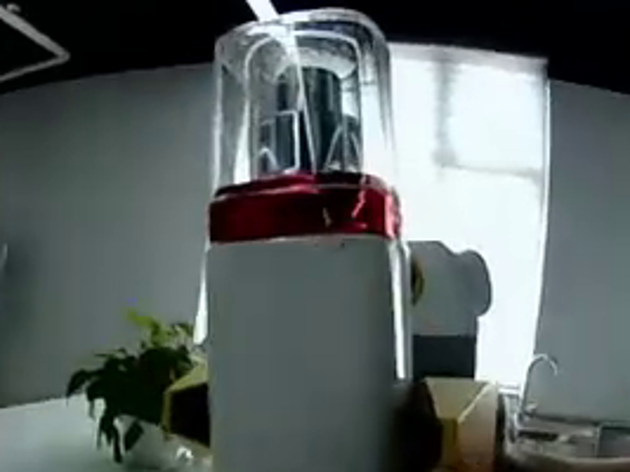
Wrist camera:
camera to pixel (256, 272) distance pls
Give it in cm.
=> 9.2
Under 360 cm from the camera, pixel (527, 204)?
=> Yes
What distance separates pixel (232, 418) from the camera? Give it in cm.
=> 8.7
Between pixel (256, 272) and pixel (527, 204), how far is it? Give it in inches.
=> 100.9
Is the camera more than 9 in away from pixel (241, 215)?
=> No
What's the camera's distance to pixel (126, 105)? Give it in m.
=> 3.023
